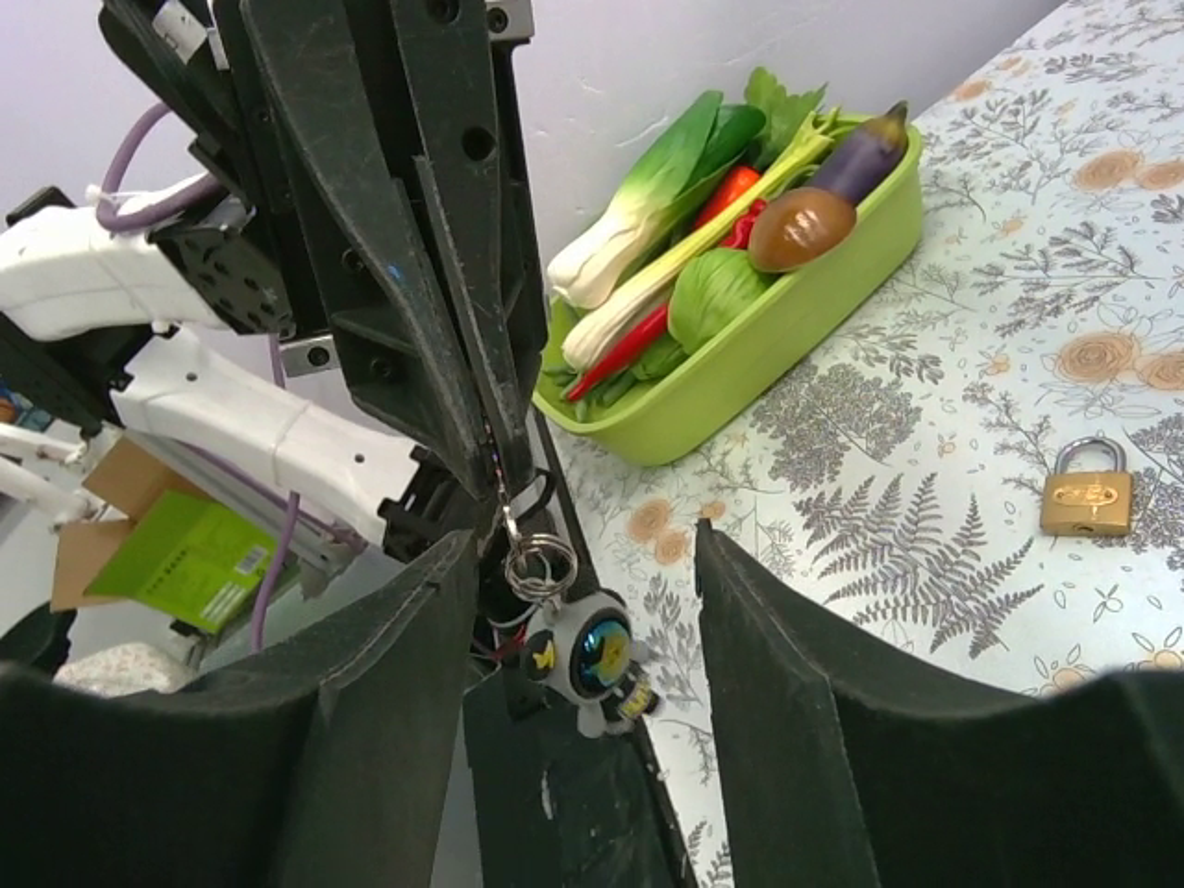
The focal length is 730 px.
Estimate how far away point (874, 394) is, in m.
0.497
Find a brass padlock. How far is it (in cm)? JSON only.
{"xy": [1086, 504], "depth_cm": 34.7}
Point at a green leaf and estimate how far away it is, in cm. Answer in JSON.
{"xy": [787, 111], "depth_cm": 65.3}
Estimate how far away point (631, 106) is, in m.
0.696
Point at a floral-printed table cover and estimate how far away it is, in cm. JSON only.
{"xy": [1025, 333], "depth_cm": 45.1}
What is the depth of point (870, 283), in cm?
55.3
